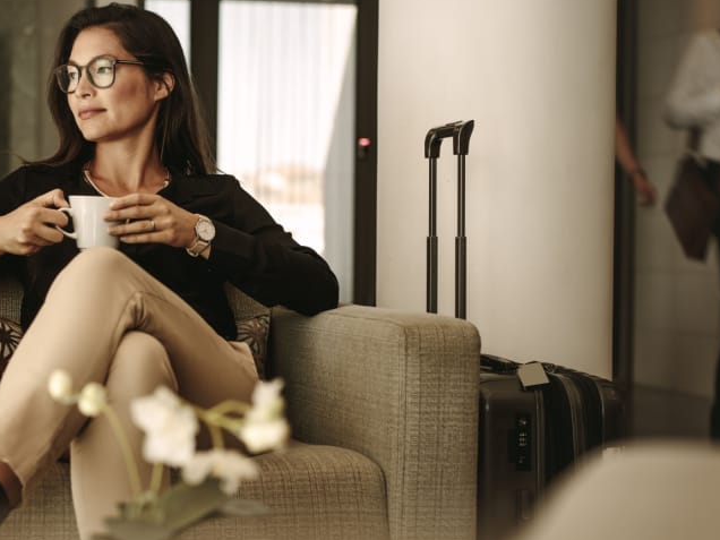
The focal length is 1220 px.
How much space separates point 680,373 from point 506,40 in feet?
5.76

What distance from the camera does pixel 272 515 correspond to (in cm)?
170

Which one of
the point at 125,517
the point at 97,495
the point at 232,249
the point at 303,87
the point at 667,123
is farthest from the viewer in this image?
the point at 303,87

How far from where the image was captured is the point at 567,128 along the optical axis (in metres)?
3.28

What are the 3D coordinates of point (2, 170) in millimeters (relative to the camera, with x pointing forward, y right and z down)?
(5647, -1679, -469)

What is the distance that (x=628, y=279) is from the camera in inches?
139

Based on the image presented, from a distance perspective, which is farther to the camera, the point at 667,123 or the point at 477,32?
the point at 667,123

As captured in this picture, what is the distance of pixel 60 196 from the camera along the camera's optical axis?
6.16ft

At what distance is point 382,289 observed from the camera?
3878 mm

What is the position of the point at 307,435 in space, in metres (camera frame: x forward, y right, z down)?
(2.02, -0.09, 0.27)

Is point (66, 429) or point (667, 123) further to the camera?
point (667, 123)

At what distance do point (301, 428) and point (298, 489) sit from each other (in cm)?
32

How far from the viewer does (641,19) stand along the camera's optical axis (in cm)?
376

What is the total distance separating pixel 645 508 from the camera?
49cm

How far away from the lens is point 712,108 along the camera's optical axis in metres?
3.54

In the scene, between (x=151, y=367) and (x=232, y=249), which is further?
(x=232, y=249)

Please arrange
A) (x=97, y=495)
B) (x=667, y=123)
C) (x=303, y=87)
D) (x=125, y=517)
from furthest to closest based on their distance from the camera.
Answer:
1. (x=303, y=87)
2. (x=667, y=123)
3. (x=97, y=495)
4. (x=125, y=517)

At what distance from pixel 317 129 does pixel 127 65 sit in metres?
2.89

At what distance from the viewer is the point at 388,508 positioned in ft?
5.82

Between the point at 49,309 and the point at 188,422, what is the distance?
94 centimetres

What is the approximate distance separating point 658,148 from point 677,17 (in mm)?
617

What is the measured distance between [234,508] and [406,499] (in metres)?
0.92

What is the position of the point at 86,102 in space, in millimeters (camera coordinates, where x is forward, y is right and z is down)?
(2177, -493, -303)
